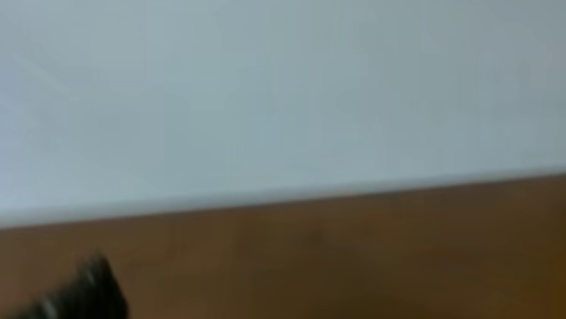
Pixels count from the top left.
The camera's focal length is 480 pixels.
- Tell me the distance between pixel x=501, y=49 and pixel x=399, y=11. In cm, please.
- 15.9 centimetres
- distance camera pixel x=455, y=21
In cm, please.
- 57.7 centimetres
- distance from camera to pixel x=266, y=288? In cm, please.
- 56.5 centimetres
- What distance separates pixel x=65, y=126 from the camera? In cm, please.
- 60.9 centimetres
- Let me know the depth of pixel x=204, y=114. In cm, please.
- 61.7 centimetres
